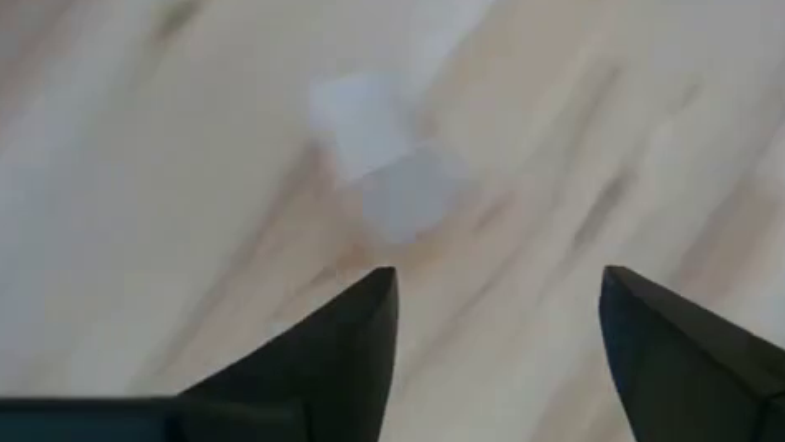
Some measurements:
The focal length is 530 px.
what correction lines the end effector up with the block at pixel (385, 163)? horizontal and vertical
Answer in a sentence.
Getting the TCP in line with the block at pixel (385, 163) takes 32 mm to the left and 4 mm up.
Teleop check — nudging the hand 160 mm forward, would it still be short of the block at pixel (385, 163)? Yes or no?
No.
